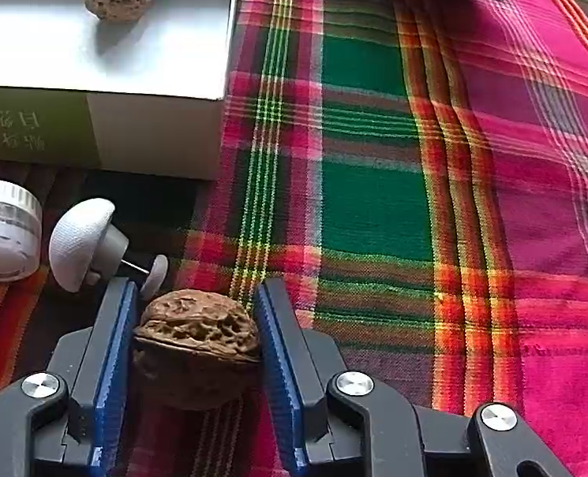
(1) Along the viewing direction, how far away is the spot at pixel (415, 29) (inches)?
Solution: About 8.5 in
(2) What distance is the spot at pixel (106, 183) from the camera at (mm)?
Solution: About 144 mm
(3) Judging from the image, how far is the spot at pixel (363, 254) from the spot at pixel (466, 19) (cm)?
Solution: About 16.7 cm
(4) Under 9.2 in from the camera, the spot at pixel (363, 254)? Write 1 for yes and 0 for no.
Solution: 1
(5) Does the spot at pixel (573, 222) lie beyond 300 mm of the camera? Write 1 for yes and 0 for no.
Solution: 0
